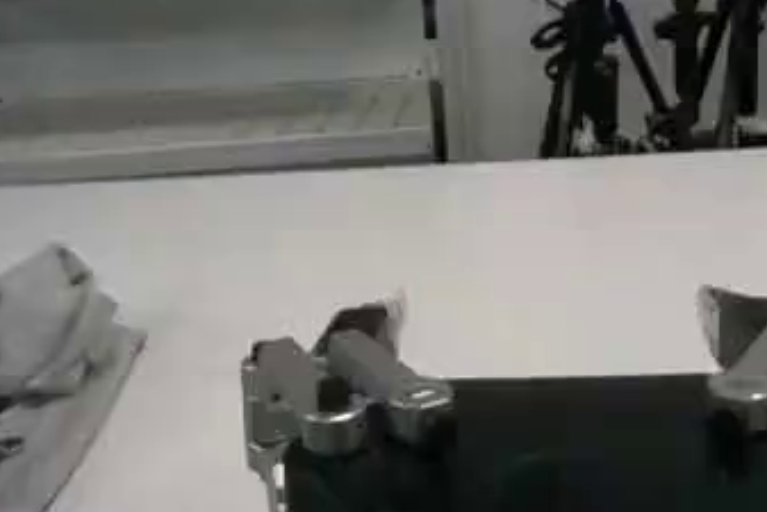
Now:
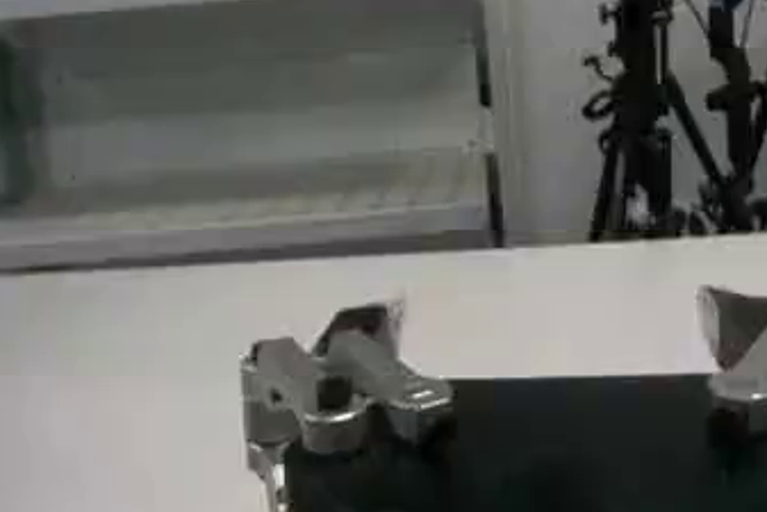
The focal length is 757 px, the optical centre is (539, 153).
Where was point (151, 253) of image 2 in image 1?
[83, 176]
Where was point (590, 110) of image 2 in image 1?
[539, 39]
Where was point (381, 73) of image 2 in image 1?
out of view
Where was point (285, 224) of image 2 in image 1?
[224, 147]
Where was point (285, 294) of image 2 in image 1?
[221, 208]
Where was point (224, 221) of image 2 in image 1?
[160, 144]
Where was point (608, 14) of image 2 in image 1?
out of view
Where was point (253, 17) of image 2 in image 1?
out of view
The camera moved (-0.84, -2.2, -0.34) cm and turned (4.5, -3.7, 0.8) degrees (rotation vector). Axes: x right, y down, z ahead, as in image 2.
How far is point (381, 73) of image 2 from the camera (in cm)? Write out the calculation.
Same point in image 1: out of view, so can't triangulate
Depth ≈ 145.8 cm
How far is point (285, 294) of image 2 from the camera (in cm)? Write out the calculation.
Same point in image 1: (221, 208)
Lens distortion: small
With the camera's turn undone = (221, 208) rotated by (-4.5, 3.7, -0.8) degrees = (276, 270)
Disparity in y = 270 - 294 = -24 px
Pixels from centre = 270 - 153 = 117 px
Depth = (focal length * move down - pixels from centre * move ahead) / disparity = (757 * (-2.2) - 117 * (-0.34)) / (-24) = (-1665.4 - (-39.78)) / (-24) = -1625.62 / (-24) = 67.7 cm
